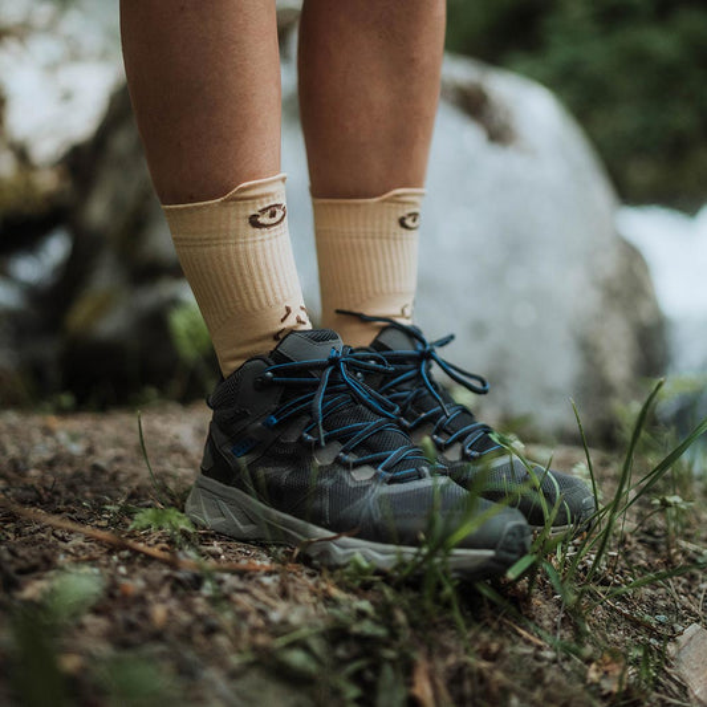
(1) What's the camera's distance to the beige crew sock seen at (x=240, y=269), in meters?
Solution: 0.856
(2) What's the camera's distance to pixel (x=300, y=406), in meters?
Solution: 0.859
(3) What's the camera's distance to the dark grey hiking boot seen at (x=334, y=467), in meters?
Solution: 0.835
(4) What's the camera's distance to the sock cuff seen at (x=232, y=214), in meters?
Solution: 0.842
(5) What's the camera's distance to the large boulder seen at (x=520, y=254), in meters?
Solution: 1.911
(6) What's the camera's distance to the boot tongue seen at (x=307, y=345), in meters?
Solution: 0.874
